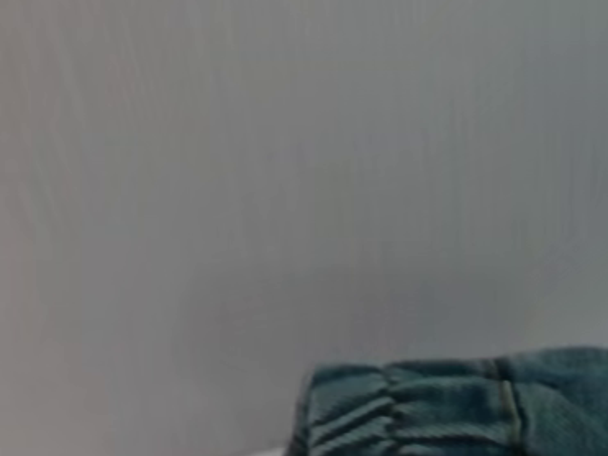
Which is more close to camera, the surface at (35, 333) or the surface at (241, 448)?
The surface at (35, 333)

If I'm looking through this camera, how far away is the surface at (130, 150) in cm?
About 23.5 cm

Is the surface at (525, 87) at less than 50 cm from the camera? Yes or no?
Yes

Depth to the surface at (366, 258), please. [cm]
About 27.0 cm

Where along the depth axis is the surface at (507, 192), counting from the camera in cm?
About 27.0 cm

Find the real distance, not the image one, between the surface at (130, 150) and the surface at (366, 258). [cm]
About 7.3 cm

What's the z-distance of the surface at (554, 255) from the camera in cm?
About 28.7 cm

how far between the surface at (35, 333) and the surface at (507, 192)
[cm]
About 13.0 cm

